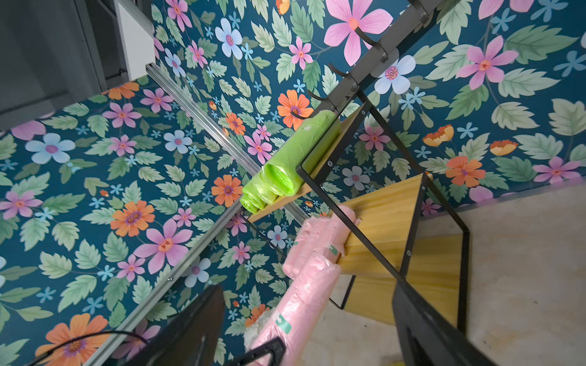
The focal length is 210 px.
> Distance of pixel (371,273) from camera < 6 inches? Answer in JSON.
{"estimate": false}
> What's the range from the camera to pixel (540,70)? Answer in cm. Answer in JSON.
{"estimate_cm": 32.3}
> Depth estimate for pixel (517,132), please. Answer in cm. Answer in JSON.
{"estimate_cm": 38.4}
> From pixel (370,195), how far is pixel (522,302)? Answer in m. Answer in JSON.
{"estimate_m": 0.282}
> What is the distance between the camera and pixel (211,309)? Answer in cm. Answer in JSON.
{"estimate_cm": 8.7}
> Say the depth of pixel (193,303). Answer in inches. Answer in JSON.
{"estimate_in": 3.0}
